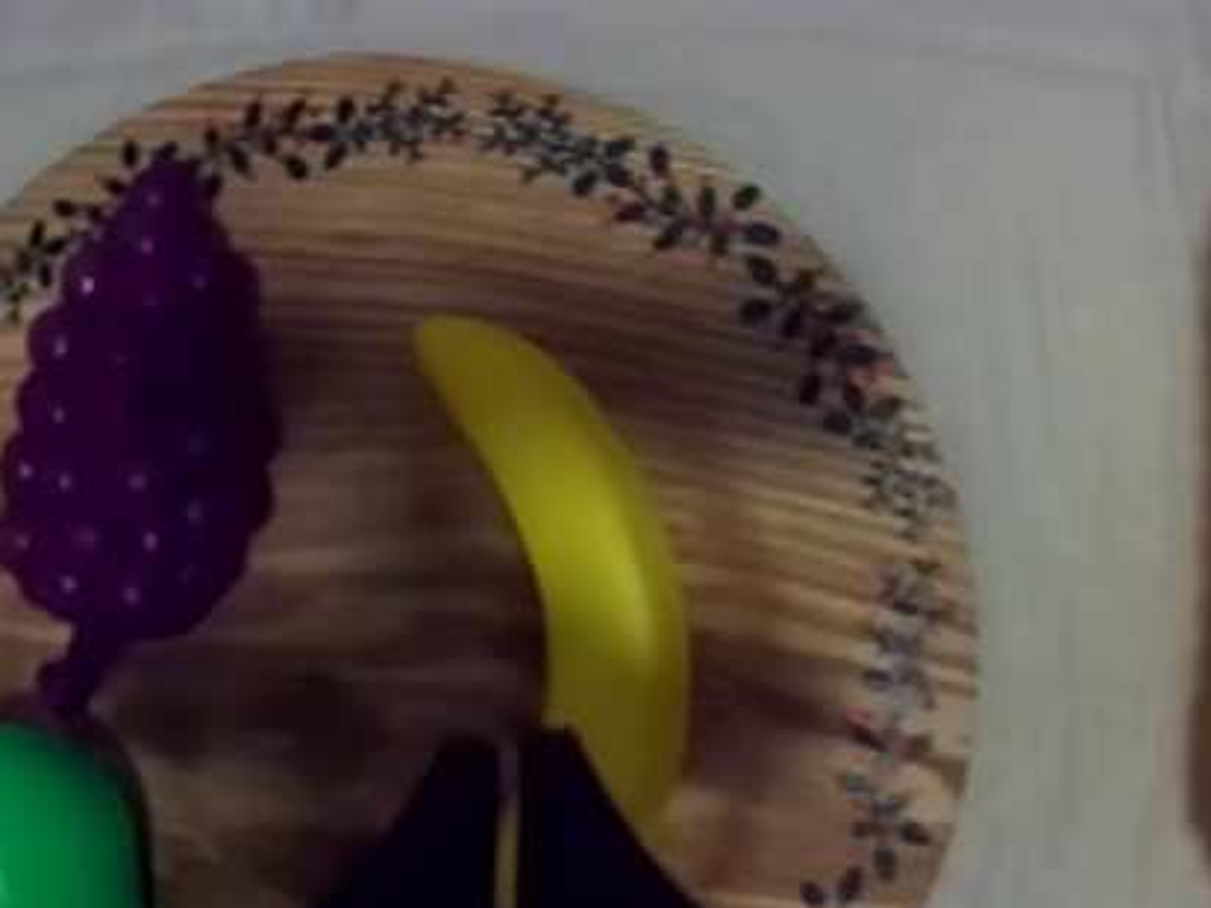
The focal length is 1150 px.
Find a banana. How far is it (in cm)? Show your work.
Location: (527, 415)
Edges: (501, 328), (663, 798)
Size in the image = √((663 - 501)² + (798 - 328)²) = 497 px
Real size ≈ 10.9 cm
Distance = focal length × real size / size in the image = 1150 × 10.9 / 497 = 25.2 cm
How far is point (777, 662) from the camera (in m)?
0.263
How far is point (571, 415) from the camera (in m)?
0.240
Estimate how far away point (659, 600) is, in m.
0.237
